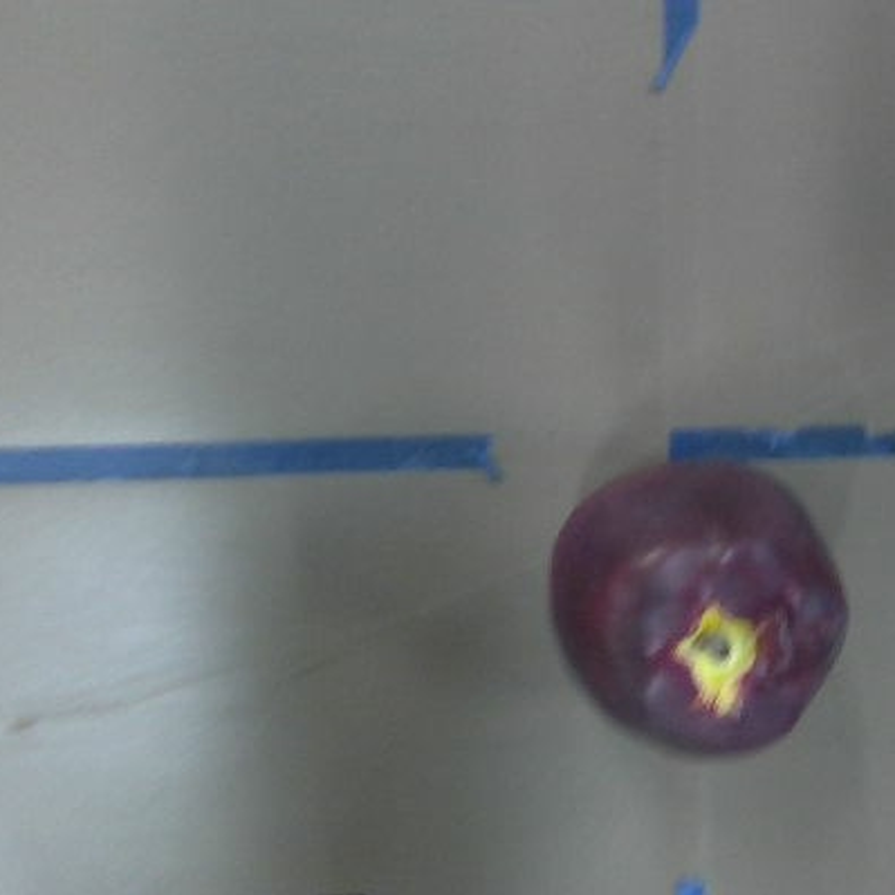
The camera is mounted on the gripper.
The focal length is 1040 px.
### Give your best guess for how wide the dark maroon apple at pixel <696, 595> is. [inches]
About 3.0 in, judging by the image.

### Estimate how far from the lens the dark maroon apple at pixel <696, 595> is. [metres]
0.262 m from the camera.

